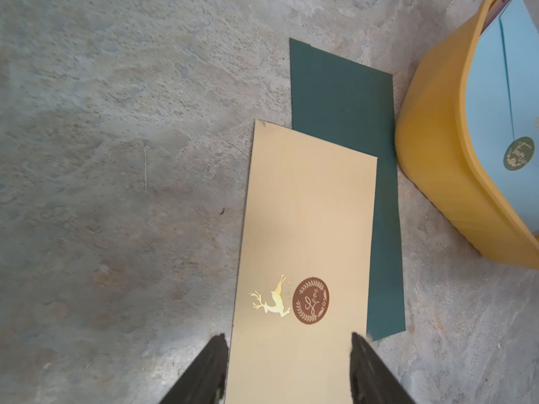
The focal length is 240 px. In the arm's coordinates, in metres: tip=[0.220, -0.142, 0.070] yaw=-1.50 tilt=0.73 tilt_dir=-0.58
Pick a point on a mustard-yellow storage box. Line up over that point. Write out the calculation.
Mustard-yellow storage box: pixel (432, 148)
Spot straight below the gripper: (243, 300)
Gap right in the picture ≈ 0.134 m
Gap up in the picture ≈ 0.097 m
Picture right, in the arm's axes = (cos(yaw), sin(yaw)) = (cos(-1.50), sin(-1.50)) = (0.071, -0.997)
Picture up, in the arm's axes = (-sin(yaw), cos(yaw)) = (0.997, 0.071)
Move = gap right * picture right + gap up * picture up = 0.134 * (0.071, -0.997) + 0.097 * (0.997, 0.071) = (0.106, -0.127) m
Target = tip + move = (0.220, -0.142) + (0.106, -0.127) = (0.326, -0.269) m
Distance to move = sqrt(0.106^2 + (-0.127)^2) = 0.165 m
Already lined up (within 0.02 m)? 0.165 >= 0.02, so no
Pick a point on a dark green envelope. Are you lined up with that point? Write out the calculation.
Dark green envelope: pixel (342, 99)
Spot straight below the gripper: (243, 300)
Gap right in the picture ≈ 0.078 m
Gap up in the picture ≈ 0.137 m
Picture right, in the arm's axes = (cos(yaw), sin(yaw)) = (cos(-1.50), sin(-1.50)) = (0.071, -0.997)
Picture up, in the arm's axes = (-sin(yaw), cos(yaw)) = (0.997, 0.071)
Move = gap right * picture right + gap up * picture up = 0.078 * (0.071, -0.997) + 0.137 * (0.997, 0.071) = (0.142, -0.068) m
Target = tip + move = (0.220, -0.142) + (0.142, -0.068) = (0.362, -0.210) m
Distance to move = sqrt(0.142^2 + (-0.068)^2) = 0.157 m
Lined up (within 0.02 m)? 0.157 >= 0.02, so no
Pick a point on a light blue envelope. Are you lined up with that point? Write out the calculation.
Light blue envelope: pixel (538, 129)
Spot straight below the gripper: (243, 300)
Gap right in the picture ≈ 0.257 m
Gap up in the picture ≈ 0.124 m
Picture right, in the arm's axes = (cos(yaw), sin(yaw)) = (cos(-1.50), sin(-1.50)) = (0.071, -0.997)
Picture up, in the arm's axes = (-sin(yaw), cos(yaw)) = (0.997, 0.071)
Move = gap right * picture right + gap up * picture up = 0.257 * (0.071, -0.997) + 0.124 * (0.997, 0.071) = (0.142, -0.247) m
Target = tip + move = (0.220, -0.142) + (0.142, -0.247) = (0.362, -0.389) m
Distance to move = sqrt(0.142^2 + (-0.247)^2) = 0.285 m
Lined up (within 0.02 m)? 0.285 >= 0.02, so no
